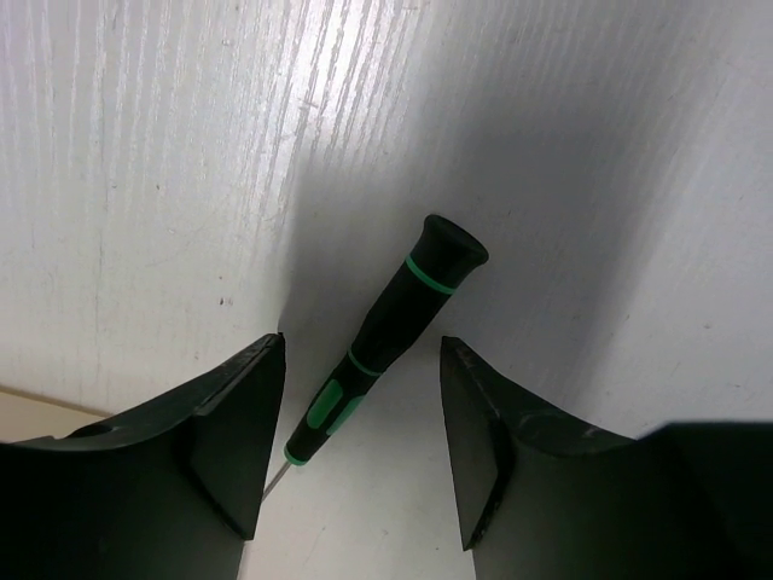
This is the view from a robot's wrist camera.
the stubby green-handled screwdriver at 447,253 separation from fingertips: 4.4 centimetres.
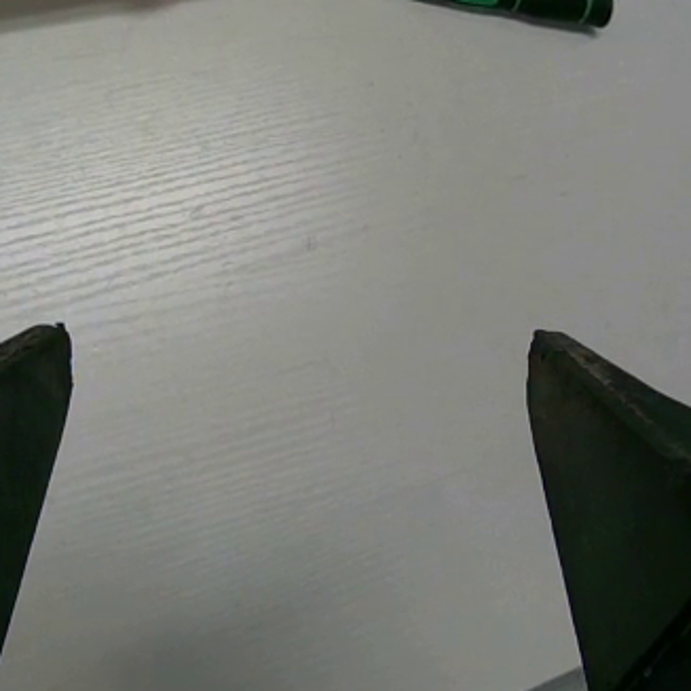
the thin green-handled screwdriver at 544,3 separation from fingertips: 29.2 centimetres.
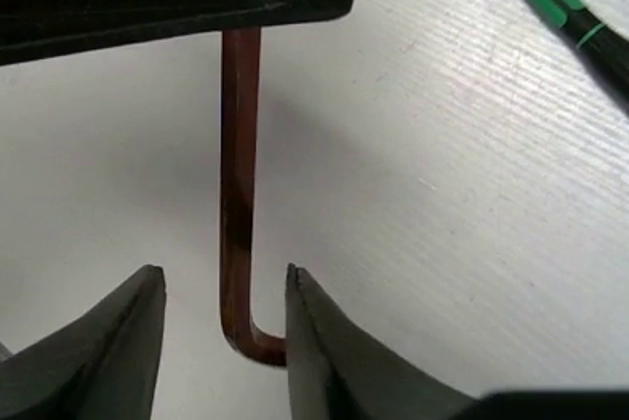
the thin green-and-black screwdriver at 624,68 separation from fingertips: 18.6 centimetres.
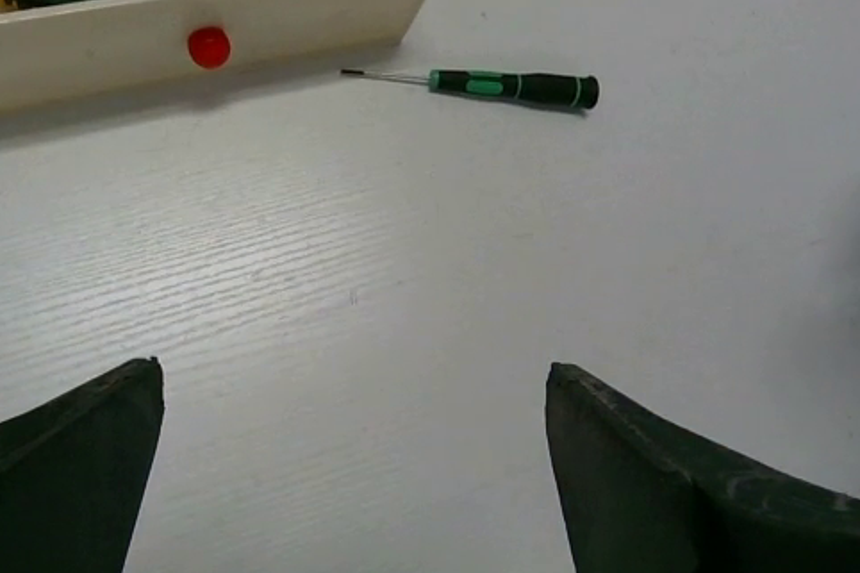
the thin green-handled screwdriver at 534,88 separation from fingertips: 29.1 centimetres.
